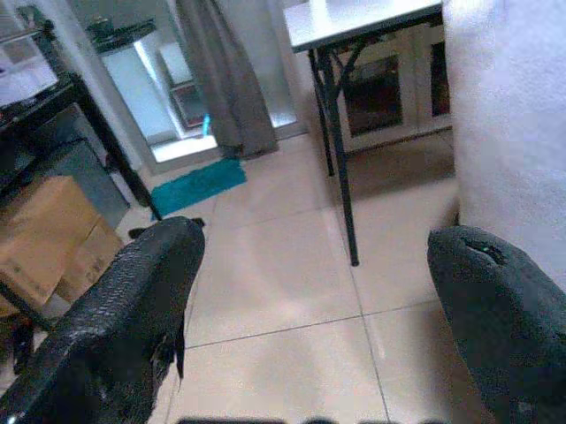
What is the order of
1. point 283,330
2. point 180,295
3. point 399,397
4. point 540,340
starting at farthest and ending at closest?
1. point 283,330
2. point 399,397
3. point 180,295
4. point 540,340

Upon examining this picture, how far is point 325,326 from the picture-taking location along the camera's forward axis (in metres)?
1.03

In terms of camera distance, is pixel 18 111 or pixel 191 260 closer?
pixel 191 260

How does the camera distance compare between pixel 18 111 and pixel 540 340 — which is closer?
pixel 540 340

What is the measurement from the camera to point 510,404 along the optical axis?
0.226 feet

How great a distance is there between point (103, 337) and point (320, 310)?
1.06 meters

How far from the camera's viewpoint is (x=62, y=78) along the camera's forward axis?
1.34 m

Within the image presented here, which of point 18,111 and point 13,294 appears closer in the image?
point 13,294

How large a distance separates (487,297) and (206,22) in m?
1.66

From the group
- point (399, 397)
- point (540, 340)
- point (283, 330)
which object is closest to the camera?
point (540, 340)

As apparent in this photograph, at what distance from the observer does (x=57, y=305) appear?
1259 millimetres

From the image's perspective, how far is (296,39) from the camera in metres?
0.83

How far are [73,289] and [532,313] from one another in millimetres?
1420

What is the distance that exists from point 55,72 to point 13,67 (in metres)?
0.18

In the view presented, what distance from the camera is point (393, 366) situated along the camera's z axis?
0.91 meters

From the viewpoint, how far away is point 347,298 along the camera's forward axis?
108.7cm

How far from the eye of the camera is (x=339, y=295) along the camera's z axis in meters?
1.10

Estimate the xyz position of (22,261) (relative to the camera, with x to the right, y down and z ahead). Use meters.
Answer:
(-0.784, 0.146, 1.050)

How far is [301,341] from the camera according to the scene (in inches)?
40.05

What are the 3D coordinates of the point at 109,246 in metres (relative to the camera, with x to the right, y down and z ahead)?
(-0.707, 0.140, 1.414)

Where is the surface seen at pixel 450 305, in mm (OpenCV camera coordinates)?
(41, 24, 91)

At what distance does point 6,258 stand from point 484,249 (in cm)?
125.4
